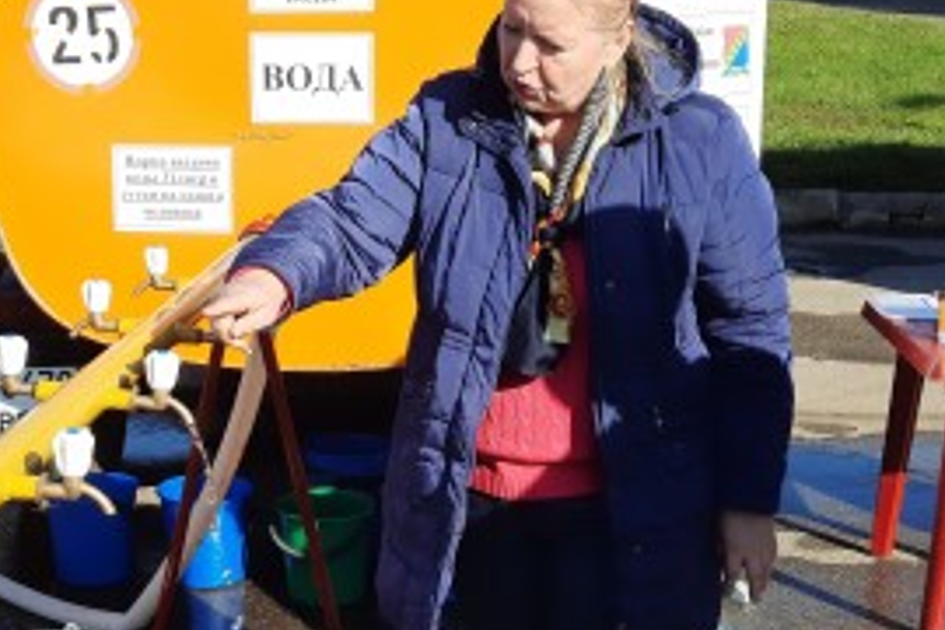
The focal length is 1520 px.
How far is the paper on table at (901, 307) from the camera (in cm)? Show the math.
Edges: (865, 305), (938, 310)
Actual span ~ 21.5 cm
Apparent span = sqrt((938 - 865)**2 + (310 - 305)**2) = 73 px
Distance from the camera = focal length * actual span / apparent span = 1520 * 21.5 / 73 = 447.7 cm
